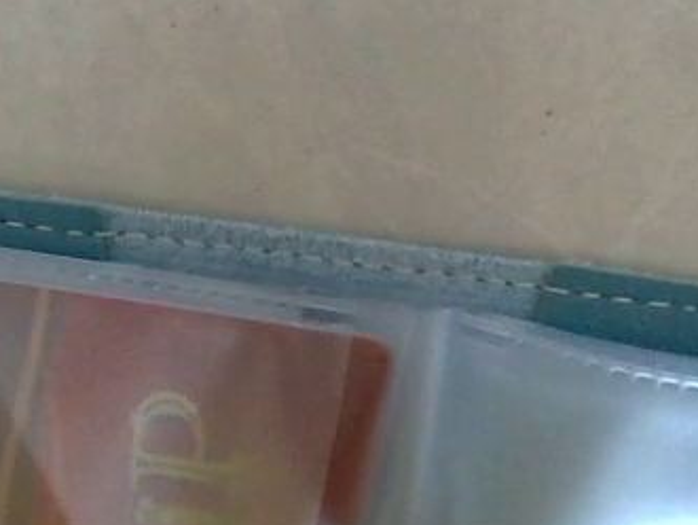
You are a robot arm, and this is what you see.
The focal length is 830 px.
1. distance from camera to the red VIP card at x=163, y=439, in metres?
0.081 metres or so.
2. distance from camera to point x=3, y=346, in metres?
0.080 metres or so.
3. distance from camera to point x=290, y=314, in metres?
0.081 metres or so.
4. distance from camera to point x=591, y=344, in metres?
0.082 metres or so.
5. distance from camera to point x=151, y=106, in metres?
0.083 metres or so.
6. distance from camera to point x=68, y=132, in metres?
0.084 metres or so.
